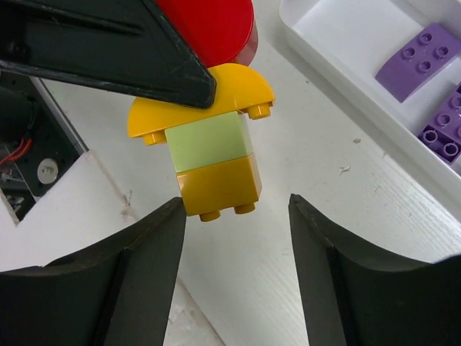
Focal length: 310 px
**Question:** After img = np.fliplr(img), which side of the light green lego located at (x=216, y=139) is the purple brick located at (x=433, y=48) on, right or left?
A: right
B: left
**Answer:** B: left

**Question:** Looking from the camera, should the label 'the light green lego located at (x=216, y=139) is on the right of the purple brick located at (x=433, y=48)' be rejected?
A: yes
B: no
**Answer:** A: yes

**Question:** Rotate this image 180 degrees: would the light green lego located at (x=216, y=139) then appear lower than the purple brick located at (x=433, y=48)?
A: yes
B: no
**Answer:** B: no

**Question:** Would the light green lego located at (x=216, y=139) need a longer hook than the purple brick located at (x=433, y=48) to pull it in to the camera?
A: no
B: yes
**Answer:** A: no

